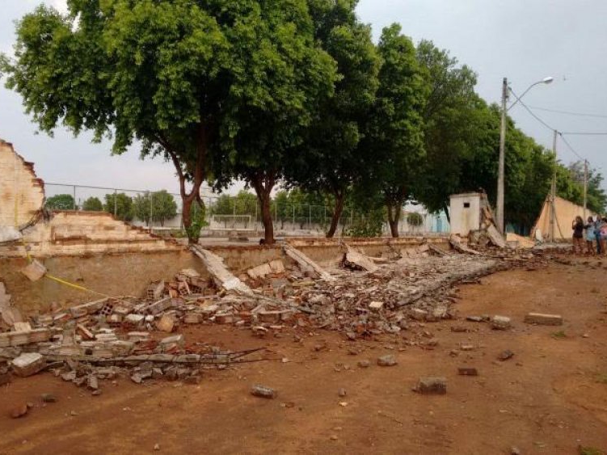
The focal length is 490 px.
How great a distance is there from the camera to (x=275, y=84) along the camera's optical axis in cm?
1124

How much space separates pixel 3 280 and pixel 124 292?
2.25 meters

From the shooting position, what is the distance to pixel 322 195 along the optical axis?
30.2 meters

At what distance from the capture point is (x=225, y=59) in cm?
1042

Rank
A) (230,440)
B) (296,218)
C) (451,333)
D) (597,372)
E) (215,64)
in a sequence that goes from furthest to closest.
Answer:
(296,218), (215,64), (451,333), (597,372), (230,440)

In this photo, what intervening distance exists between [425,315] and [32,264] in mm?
7226

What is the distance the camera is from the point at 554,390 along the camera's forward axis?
5731 millimetres

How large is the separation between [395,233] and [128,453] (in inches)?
891

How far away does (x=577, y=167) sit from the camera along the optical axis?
229 ft

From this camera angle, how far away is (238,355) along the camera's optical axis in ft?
22.2

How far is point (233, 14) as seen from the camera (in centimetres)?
1097

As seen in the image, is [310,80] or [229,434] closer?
[229,434]

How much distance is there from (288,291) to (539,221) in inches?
1152

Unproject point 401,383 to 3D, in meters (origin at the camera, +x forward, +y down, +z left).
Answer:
(5.89, 1.87, -1.17)

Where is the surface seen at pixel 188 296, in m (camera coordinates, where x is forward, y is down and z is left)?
(10.04, 1.42, 2.38)

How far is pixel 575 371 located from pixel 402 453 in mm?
3580

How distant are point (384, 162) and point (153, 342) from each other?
45.8 feet

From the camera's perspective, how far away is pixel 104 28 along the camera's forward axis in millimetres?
11268

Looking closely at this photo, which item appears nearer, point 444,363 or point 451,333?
point 444,363

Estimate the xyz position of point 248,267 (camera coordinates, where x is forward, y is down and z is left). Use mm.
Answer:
(12448, 1034, 1408)

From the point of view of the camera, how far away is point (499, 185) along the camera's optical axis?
22821 millimetres

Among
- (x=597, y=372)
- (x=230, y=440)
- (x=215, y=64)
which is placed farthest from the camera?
(x=215, y=64)

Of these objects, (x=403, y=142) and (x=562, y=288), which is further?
(x=403, y=142)
